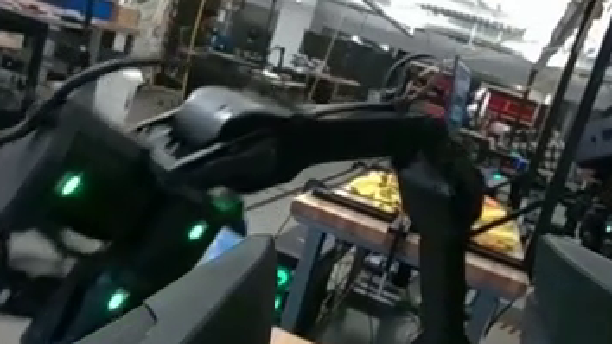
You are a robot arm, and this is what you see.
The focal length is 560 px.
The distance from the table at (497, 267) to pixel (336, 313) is 48 inches.
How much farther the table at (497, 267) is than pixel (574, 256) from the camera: 62 inches.
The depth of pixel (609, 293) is 3 inches.
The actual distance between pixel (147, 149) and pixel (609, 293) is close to 12 inches.
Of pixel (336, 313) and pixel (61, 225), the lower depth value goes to pixel (61, 225).
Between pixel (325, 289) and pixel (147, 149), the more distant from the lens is pixel (325, 289).
